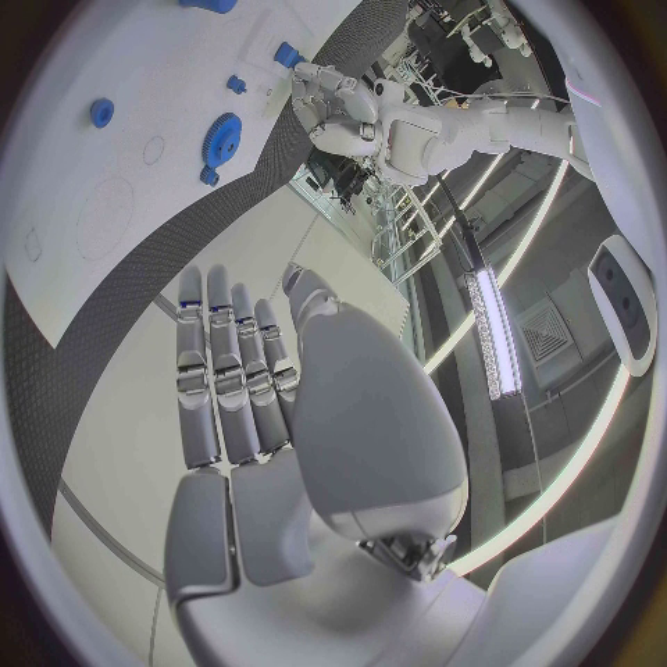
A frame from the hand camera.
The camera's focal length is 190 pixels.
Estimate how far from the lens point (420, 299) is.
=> 2.29 m
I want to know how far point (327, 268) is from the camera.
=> 1.07 m
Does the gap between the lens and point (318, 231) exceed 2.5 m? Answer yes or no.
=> No
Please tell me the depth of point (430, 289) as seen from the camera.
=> 2.27 m
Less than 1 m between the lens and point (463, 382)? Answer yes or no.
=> No
